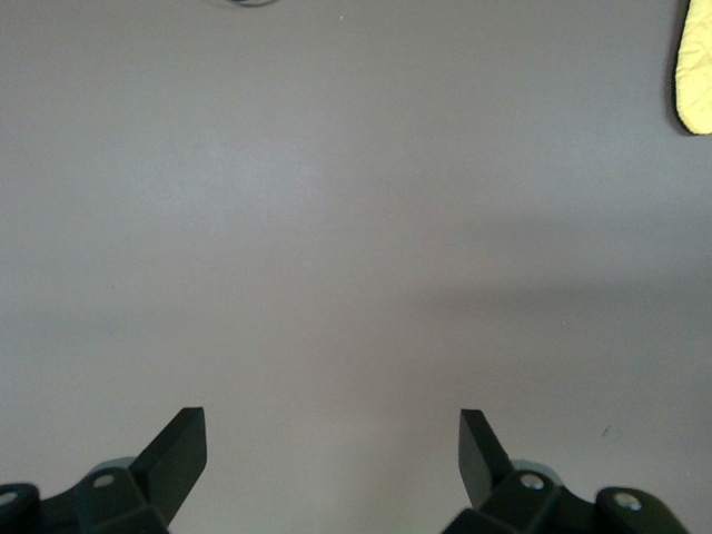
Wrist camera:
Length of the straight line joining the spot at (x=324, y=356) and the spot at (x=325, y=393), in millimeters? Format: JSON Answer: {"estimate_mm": 57}
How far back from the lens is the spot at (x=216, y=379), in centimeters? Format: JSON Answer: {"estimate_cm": 64.3}
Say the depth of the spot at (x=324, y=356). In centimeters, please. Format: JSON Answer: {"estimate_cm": 62.8}
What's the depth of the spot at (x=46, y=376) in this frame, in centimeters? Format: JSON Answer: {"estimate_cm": 65.6}
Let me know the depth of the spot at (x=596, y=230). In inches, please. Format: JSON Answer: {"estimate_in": 22.9}
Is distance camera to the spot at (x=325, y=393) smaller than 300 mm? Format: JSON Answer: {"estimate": false}
